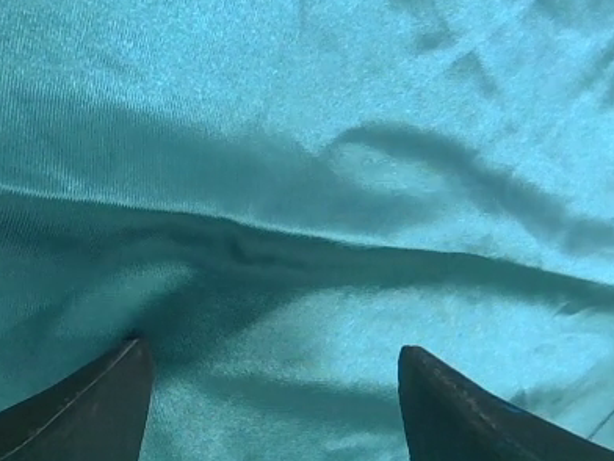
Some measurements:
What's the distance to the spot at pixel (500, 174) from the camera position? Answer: 8.1 in
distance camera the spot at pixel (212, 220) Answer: 6.0 in
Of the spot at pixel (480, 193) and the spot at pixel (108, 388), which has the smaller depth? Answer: The spot at pixel (108, 388)
